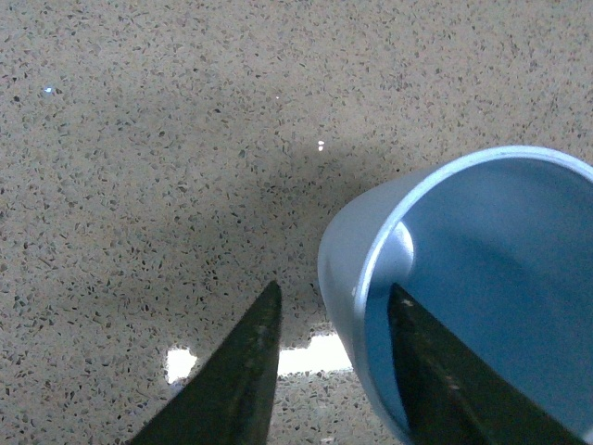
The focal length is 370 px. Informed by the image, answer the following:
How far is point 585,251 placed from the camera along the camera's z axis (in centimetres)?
9.8

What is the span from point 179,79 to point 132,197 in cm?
6.5

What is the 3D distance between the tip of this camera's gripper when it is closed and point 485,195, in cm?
6.5

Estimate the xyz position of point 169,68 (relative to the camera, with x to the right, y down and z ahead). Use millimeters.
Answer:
(-64, -81, 186)

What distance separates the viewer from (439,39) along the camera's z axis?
21.6 centimetres

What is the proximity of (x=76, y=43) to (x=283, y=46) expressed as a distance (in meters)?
0.103

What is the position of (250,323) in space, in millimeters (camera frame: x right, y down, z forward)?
(-10, 21, 81)

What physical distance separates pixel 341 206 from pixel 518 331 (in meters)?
0.099

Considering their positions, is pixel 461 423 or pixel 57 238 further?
pixel 57 238

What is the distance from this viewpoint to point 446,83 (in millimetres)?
213

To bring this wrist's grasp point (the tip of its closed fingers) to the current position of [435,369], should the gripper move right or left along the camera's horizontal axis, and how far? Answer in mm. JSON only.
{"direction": "right", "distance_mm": 18}

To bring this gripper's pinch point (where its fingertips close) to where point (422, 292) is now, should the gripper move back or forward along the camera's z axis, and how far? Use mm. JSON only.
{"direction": "forward", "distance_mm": 67}

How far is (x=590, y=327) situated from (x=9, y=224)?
220 mm

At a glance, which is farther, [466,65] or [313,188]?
[466,65]

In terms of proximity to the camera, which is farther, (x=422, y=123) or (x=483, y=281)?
(x=422, y=123)

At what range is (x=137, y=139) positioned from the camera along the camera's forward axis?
0.179 metres

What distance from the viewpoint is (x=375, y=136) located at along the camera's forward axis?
7.92 inches

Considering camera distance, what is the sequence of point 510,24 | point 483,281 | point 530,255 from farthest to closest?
point 510,24 → point 483,281 → point 530,255

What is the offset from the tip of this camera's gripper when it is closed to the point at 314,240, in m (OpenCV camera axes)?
(0.000, -0.015, 0.087)

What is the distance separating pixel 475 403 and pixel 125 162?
0.563ft

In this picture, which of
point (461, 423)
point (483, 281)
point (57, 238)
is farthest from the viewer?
point (57, 238)

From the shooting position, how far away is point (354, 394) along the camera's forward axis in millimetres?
184

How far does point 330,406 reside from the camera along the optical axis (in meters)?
0.181

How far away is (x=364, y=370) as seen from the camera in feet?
0.250

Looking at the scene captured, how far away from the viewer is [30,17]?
177 millimetres

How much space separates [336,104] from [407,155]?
4.8cm

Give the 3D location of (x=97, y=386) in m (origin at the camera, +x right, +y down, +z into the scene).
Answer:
(-0.089, 0.070, 0.163)
